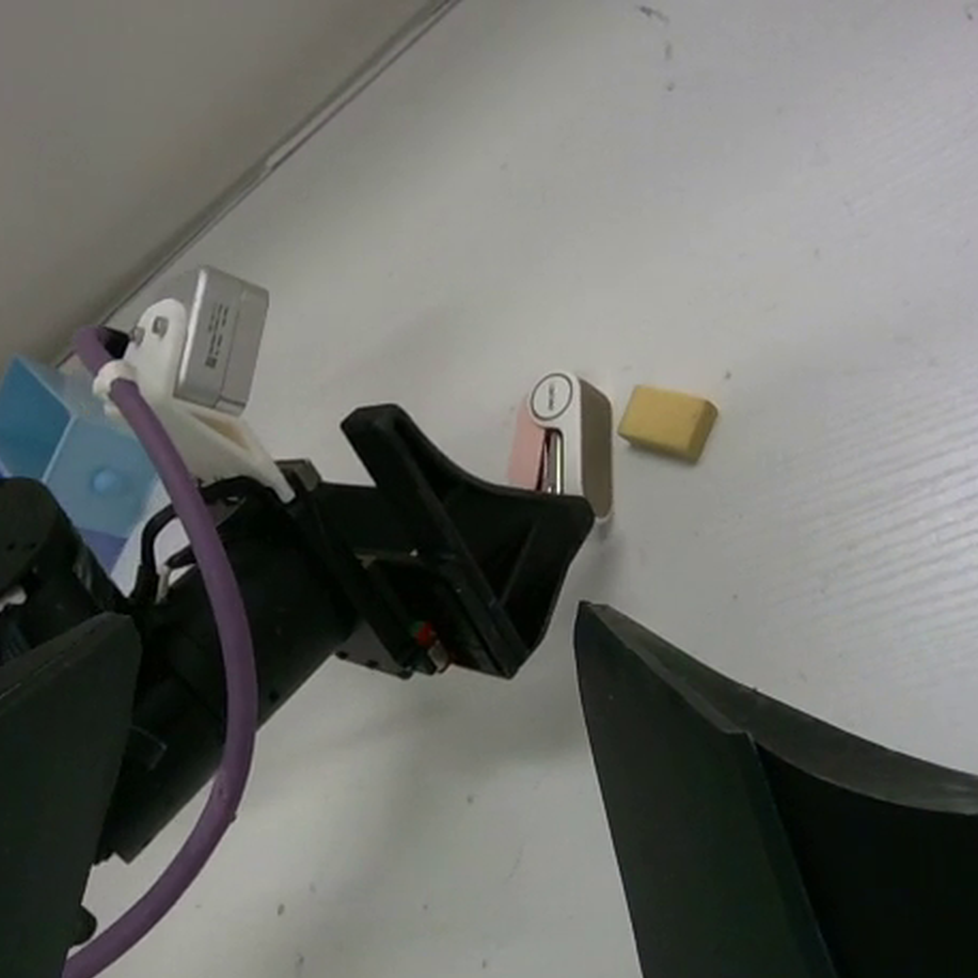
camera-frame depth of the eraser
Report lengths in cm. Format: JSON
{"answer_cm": 32.7}
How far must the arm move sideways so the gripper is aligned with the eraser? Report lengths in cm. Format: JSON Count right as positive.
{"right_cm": 11.6}
